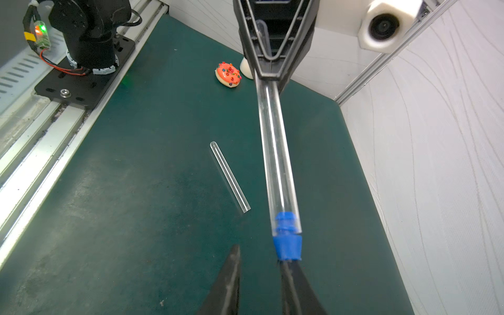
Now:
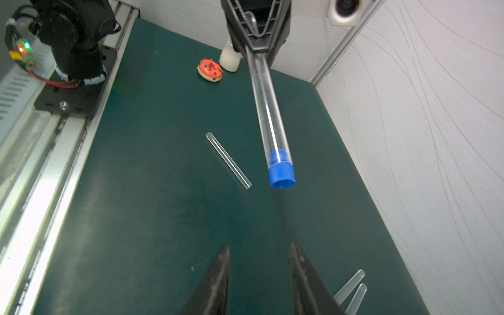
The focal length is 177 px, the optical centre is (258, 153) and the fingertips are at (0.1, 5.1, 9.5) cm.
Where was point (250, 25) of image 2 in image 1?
[262, 43]
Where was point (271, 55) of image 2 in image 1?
[283, 83]
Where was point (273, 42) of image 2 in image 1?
[287, 68]
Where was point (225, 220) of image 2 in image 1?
[212, 246]
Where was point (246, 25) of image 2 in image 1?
[258, 42]
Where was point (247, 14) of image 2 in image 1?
[261, 26]
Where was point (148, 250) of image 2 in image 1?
[116, 271]
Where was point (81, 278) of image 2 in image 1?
[30, 296]
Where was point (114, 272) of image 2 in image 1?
[69, 294]
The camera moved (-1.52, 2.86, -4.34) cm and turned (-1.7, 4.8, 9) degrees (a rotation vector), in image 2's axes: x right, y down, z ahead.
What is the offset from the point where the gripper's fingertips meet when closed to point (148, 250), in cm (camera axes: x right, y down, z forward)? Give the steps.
Same point in image 1: (116, 271)
Lens distortion: small
Corrected for the turn = (116, 271) rotated by (1.7, -4.8, -9) degrees = (115, 294)
Shift in y = 294 - 250 = 44 px
Pixels from centre = 294 - 153 = 141 px
Depth = (focal length * move down - pixels from centre * move ahead) / shift = (177 * 2.86 - 141 * (-4.34)) / 44 = (506.22 - (-611.94)) / 44 = 1118.16 / 44 = 25.4 cm
Right of the camera ~ -15.7 cm
Down from the camera ~ 13.0 cm
Offset = (right, down, depth) - fingertips = (-15.7, 13.0, 25.4) - (0.1, 5.1, 9.5) = (-15.8, 7.9, 15.9) cm
Would the fingertips close on that exact spot? no
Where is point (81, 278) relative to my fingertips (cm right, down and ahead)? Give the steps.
Same point in image 1: (30, 296)
Lens distortion: small
Corrected for the turn = (30, 296) rotated by (1.7, -4.8, -9) degrees = (22, 341)
Shift in y = 341 - 278 = 63 px
Pixels from centre = 341 - 153 = 188 px
Depth = (focal length * move down - pixels from centre * move ahead) / shift = (177 * 2.86 - 188 * (-4.34)) / 63 = (506.22 - (-815.92)) / 63 = 1322.14 / 63 = 21.0 cm
Right of the camera ~ -21.0 cm
Down from the camera ~ 13.9 cm
Offset = (right, down, depth) - fingertips = (-21.0, 13.9, 21.0) - (0.1, 5.1, 9.5) = (-21.1, 8.8, 11.5) cm
Would the fingertips close on that exact spot? no
